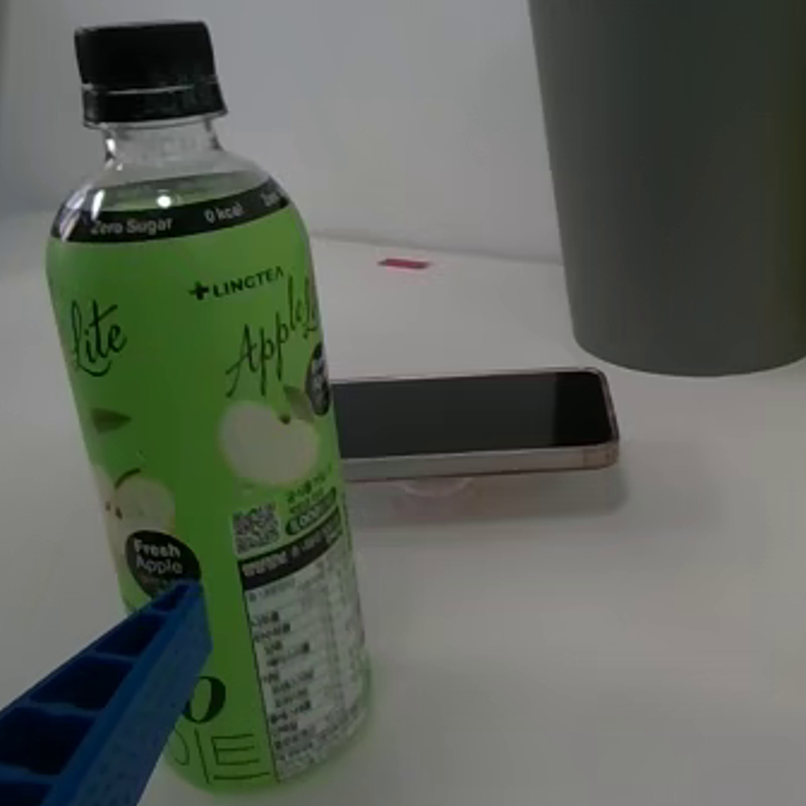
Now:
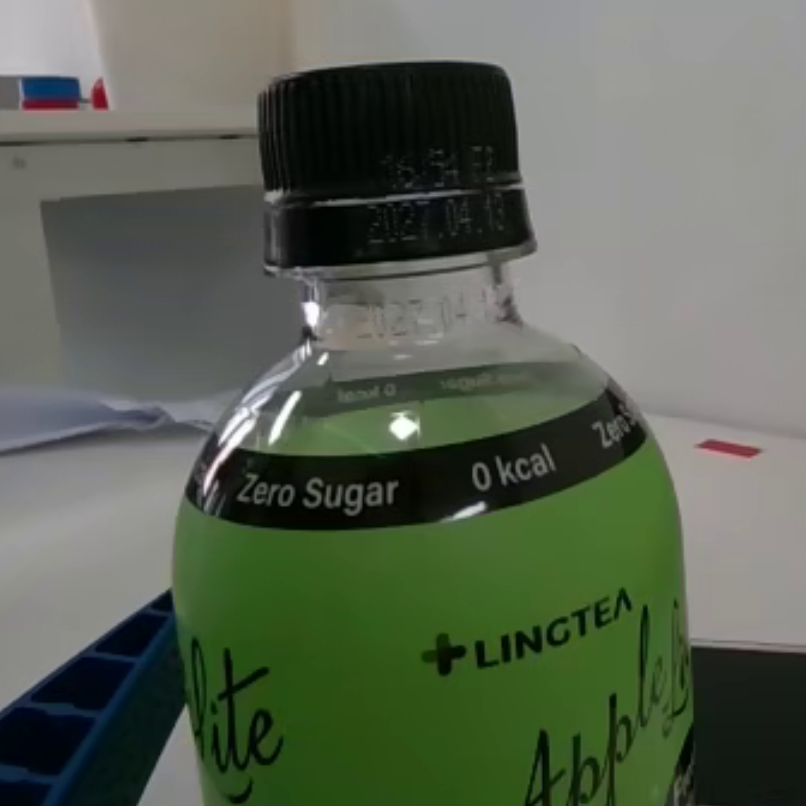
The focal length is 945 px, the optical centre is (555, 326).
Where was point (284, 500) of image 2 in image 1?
[117, 230]
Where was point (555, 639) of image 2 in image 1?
[248, 285]
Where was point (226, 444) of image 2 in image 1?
[70, 210]
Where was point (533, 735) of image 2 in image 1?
[241, 326]
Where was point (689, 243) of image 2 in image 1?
[365, 90]
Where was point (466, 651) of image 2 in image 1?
[209, 289]
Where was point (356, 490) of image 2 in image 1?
[152, 223]
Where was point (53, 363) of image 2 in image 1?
out of view
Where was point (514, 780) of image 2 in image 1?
[234, 347]
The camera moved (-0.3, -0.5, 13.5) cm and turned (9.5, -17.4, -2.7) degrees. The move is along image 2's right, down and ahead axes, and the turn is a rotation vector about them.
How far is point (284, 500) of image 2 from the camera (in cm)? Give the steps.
In image 1: (117, 230)
Lens distortion: small
Corrected for the turn = (117, 230) rotated by (-9.5, 17.4, 2.7) degrees = (434, 377)
Disparity in x = 434 - 284 = 150 px
Pixels from centre = 434 - 555 = -121 px
Depth = (focal length * move right - pixels from centre * move ahead) / disparity = (945 * (-0.3) - (-121) * 13.5) / 150 = (-283.5 - (-1633.5)) / 150 = 1350 / 150 = 9.0 cm
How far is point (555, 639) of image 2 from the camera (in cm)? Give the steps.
In image 1: (248, 285)
Lens distortion: small
Corrected for the turn = (248, 285) rotated by (-9.5, 17.4, 2.7) degrees = (543, 434)
Disparity in y = 434 - 639 = -205 px
Pixels from centre = 434 - 326 = 108 px
Depth = (focal length * move down - pixels from centre * move ahead) / disparity = (945 * (-0.5) - 108 * 13.5) / (-205) = (-472.5 - 1458) / (-205) = -1930.5 / (-205) = 9.4 cm
